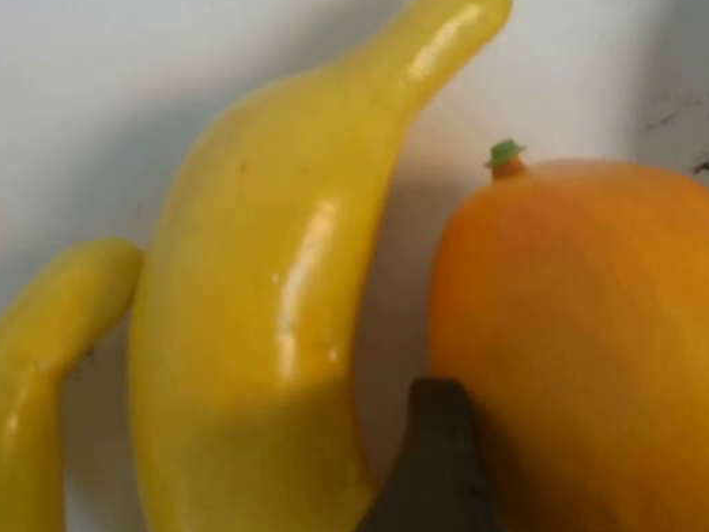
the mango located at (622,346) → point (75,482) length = 10.3 cm.
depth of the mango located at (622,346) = 9.2 cm.
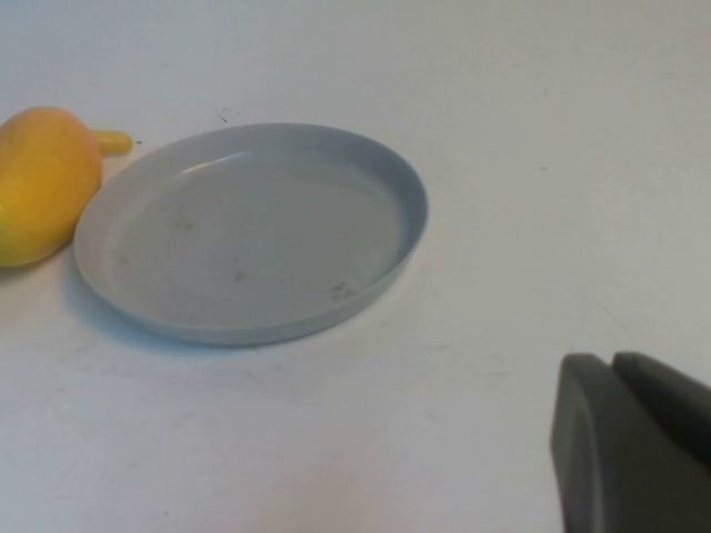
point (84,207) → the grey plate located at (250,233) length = 9.2 cm.
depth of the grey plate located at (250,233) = 36.4 cm.
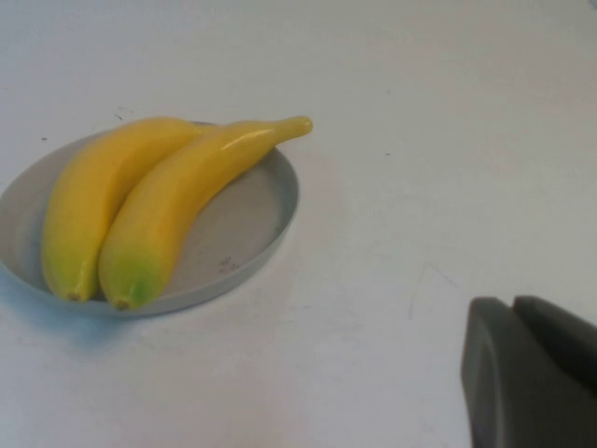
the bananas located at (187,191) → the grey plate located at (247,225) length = 4.4 cm.
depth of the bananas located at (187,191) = 32.7 cm.
